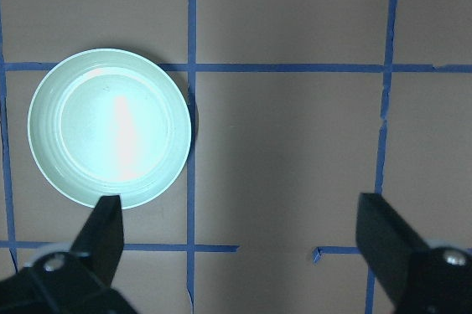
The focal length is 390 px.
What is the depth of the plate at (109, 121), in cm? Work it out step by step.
Actual size ≈ 19.7 cm
Edge pixels: (28, 128), (190, 128)
Size in pixels = 190 - 28 = 162 px
Distance from the camera = focal length × actual size / size in pixels = 390 × 19.7 / 162 = 47.4 cm
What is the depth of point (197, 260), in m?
0.520
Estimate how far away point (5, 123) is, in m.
0.498
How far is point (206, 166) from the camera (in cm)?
50.0
